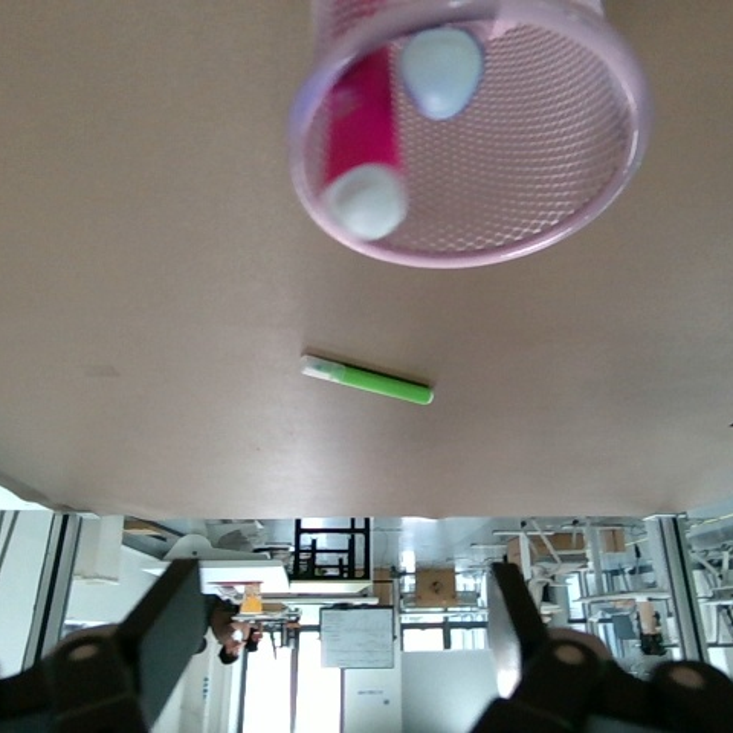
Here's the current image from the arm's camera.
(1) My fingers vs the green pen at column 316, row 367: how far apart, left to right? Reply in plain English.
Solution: Maybe 4.5 cm left.
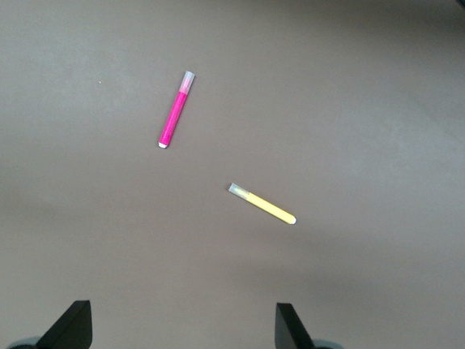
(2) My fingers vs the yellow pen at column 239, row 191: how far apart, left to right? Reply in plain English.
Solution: Maybe 7.1 cm right.
